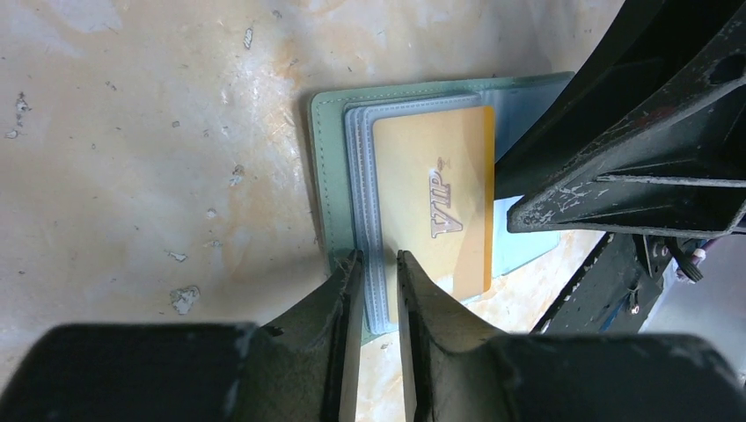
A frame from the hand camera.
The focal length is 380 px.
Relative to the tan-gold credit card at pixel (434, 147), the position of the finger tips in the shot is lower.
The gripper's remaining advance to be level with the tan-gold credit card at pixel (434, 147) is 1.3in.
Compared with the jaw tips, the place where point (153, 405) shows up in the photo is lower.
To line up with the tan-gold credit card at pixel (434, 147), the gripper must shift right.
